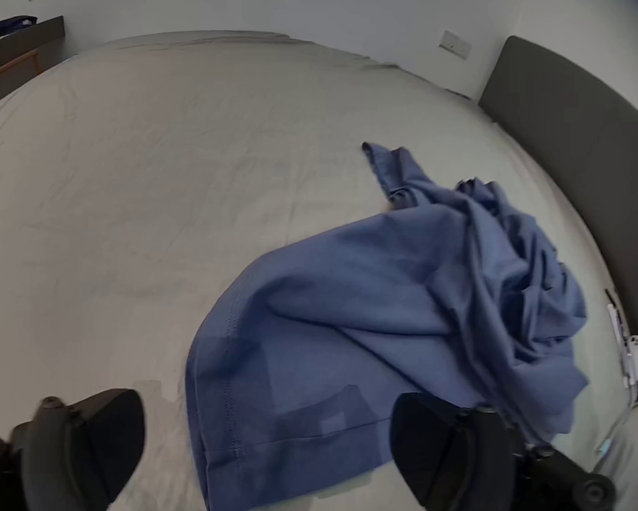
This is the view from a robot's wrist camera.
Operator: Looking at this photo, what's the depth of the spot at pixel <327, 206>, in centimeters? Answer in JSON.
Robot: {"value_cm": 23.6}
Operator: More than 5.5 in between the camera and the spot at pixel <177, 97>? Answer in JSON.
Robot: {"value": true}
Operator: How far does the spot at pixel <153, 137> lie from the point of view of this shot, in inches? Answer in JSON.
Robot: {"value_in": 9.5}
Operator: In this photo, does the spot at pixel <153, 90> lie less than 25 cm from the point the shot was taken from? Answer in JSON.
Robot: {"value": false}
